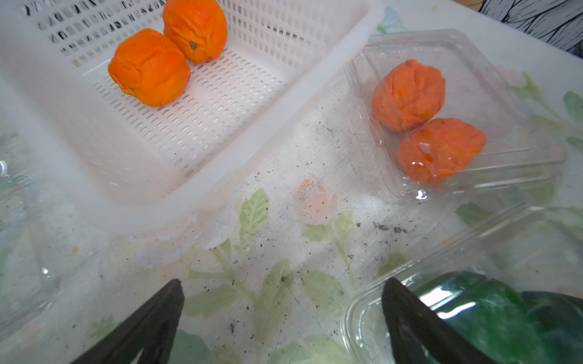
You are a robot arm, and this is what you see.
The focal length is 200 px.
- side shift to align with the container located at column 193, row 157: 9.9 centimetres to the left.
